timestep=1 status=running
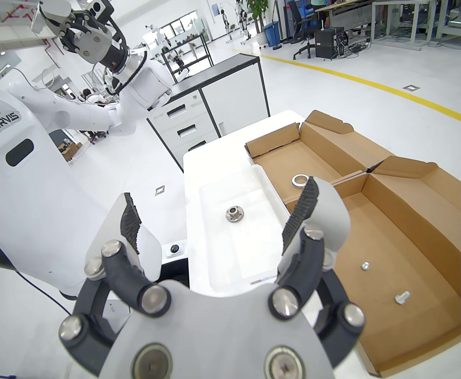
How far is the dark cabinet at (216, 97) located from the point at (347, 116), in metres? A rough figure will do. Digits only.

1.5

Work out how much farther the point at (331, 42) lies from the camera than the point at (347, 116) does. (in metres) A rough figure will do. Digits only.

1.0

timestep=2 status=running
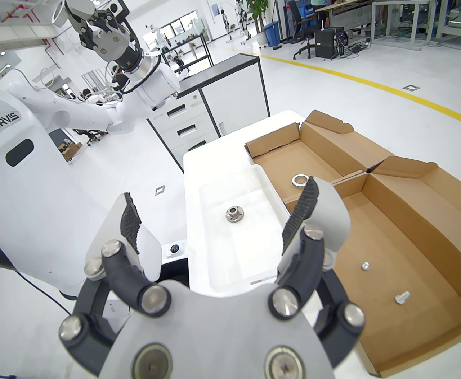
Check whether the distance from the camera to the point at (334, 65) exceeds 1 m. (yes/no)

yes

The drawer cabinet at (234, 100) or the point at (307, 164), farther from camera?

drawer cabinet at (234, 100)

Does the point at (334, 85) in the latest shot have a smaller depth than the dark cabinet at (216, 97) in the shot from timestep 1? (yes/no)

no

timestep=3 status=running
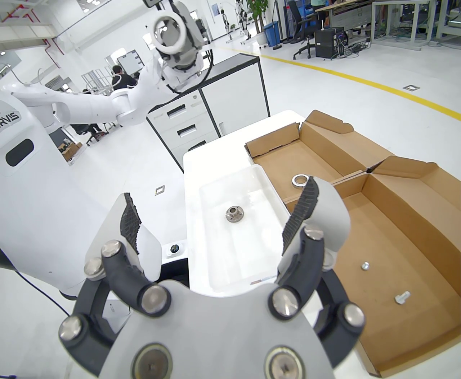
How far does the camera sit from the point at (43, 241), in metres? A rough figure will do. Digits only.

0.3

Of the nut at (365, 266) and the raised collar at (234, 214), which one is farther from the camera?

raised collar

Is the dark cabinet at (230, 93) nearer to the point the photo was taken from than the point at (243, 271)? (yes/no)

no

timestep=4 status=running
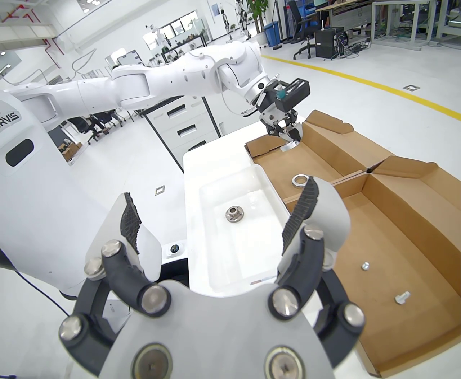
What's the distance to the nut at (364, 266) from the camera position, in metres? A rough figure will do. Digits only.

0.3

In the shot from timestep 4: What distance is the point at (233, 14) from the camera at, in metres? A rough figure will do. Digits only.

5.1

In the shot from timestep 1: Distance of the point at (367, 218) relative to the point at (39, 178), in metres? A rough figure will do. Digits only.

0.7

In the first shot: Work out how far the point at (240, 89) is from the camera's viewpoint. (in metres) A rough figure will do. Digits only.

1.0

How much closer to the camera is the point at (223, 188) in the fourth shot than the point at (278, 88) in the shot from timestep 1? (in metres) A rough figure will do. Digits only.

2.2

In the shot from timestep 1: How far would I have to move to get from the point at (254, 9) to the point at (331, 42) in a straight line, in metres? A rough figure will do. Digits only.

3.0

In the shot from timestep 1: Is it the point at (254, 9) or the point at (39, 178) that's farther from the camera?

point at (254, 9)

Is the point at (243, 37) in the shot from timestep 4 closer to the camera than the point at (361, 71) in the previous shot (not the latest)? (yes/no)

no

